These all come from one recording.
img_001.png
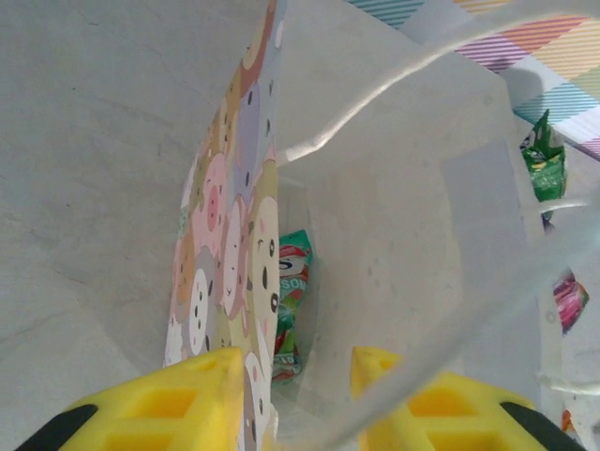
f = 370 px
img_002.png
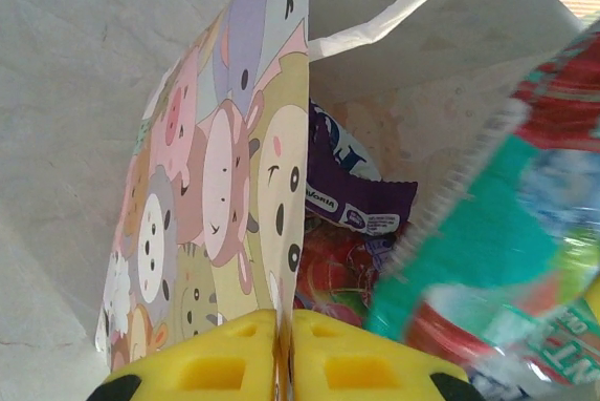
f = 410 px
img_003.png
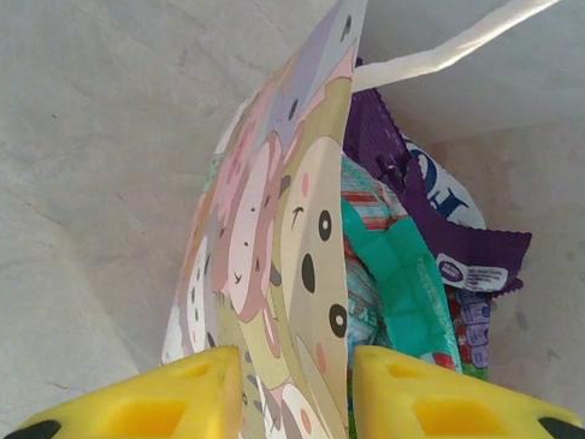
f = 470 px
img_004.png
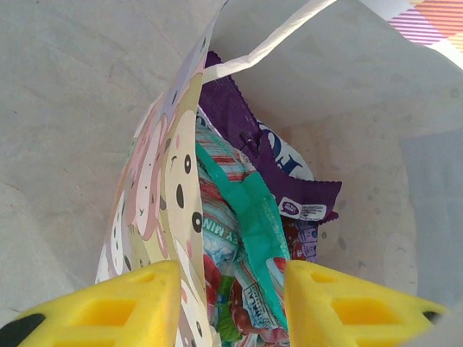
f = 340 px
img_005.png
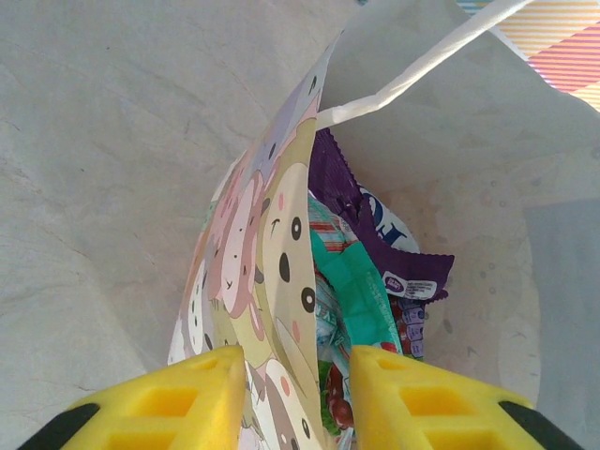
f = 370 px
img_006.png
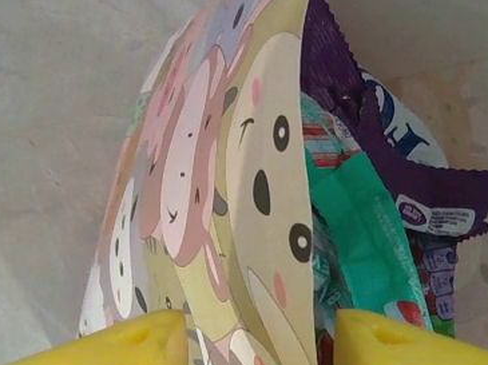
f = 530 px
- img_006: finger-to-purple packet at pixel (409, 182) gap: 12 cm
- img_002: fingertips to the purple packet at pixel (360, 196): 11 cm
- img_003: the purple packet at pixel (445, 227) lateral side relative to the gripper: Right
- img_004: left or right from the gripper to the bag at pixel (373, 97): Right
